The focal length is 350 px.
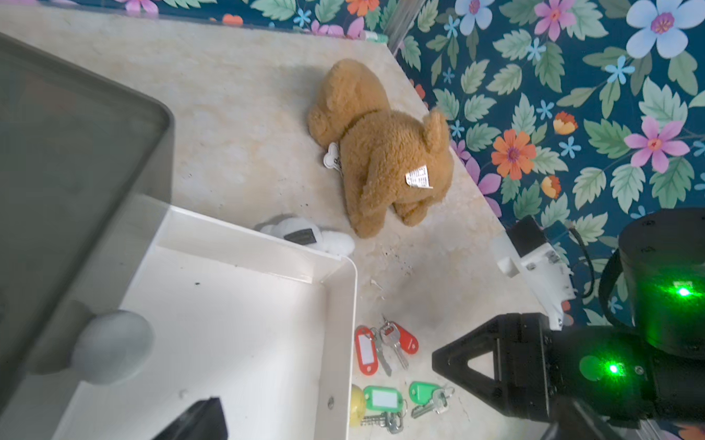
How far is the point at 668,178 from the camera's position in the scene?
455mm

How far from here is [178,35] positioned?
518mm

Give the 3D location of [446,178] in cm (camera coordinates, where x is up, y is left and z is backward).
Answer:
(4.9, -11.9, -42.3)

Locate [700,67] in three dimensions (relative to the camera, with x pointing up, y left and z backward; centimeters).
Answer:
(18.9, -45.8, -40.4)

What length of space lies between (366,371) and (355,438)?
6.1 centimetres

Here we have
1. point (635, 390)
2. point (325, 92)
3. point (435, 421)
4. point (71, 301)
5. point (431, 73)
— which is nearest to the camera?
point (71, 301)

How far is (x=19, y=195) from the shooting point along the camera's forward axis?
0.488 feet

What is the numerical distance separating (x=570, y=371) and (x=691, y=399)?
0.060 m

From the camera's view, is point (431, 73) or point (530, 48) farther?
point (431, 73)

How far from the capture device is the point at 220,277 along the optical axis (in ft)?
0.961

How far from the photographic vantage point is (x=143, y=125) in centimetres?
18.3

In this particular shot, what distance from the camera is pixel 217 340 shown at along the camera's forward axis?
273mm

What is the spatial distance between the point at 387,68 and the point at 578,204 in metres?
0.447

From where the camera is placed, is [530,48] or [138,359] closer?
[138,359]

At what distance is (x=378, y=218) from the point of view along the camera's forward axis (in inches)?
17.71

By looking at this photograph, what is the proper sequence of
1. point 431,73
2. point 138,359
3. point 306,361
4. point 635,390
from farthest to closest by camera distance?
point 431,73, point 306,361, point 635,390, point 138,359

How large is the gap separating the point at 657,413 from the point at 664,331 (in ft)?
0.168

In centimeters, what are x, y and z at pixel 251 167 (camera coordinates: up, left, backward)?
(6.2, 12.3, -45.8)

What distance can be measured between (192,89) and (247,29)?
0.170 m

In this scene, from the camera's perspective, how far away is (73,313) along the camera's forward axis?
14.7cm

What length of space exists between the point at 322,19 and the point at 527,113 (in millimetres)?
419

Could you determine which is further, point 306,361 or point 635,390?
point 306,361

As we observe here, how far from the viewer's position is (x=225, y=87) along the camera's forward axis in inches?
19.94
